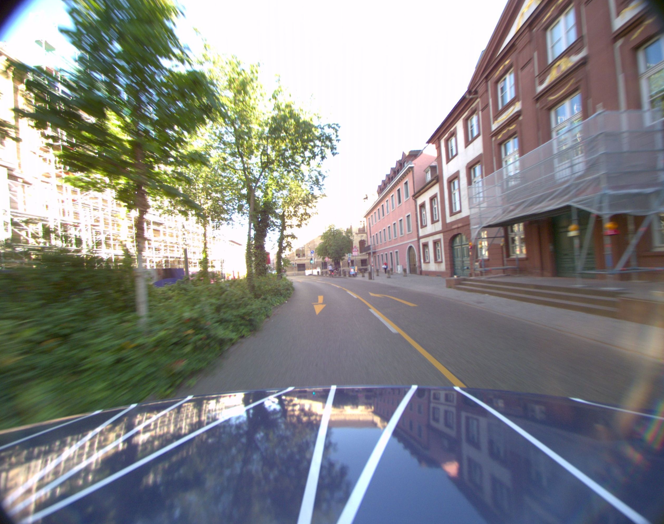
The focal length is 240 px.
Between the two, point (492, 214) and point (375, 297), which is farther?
point (375, 297)

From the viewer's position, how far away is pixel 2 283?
406 cm

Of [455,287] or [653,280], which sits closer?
[653,280]

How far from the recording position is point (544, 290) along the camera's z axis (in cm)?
750

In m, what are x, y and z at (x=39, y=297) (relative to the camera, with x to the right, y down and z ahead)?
(-4.80, 0.58, 3.97)

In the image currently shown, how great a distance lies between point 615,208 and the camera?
703 cm

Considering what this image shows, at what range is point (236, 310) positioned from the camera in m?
6.17

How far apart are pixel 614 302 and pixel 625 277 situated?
2.34 metres

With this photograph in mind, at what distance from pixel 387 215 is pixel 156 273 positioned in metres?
27.6

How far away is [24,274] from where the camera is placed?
3959 mm

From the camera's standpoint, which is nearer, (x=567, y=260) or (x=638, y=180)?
(x=638, y=180)

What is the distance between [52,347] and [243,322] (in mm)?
2870

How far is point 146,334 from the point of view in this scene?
11.3 ft

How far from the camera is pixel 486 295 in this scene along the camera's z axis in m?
9.46

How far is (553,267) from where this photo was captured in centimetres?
936

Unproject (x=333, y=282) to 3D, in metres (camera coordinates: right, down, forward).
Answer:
(0.18, 2.07, 24.36)

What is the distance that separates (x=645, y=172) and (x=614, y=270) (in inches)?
110

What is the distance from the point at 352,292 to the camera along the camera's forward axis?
14575 mm

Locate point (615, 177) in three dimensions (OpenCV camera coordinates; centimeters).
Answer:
(701, -208, 586)

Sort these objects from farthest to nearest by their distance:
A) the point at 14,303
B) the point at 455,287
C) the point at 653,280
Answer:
the point at 455,287, the point at 653,280, the point at 14,303

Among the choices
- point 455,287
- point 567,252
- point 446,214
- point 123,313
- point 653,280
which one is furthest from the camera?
point 446,214

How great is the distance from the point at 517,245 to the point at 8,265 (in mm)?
16293

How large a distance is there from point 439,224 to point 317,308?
14.3m
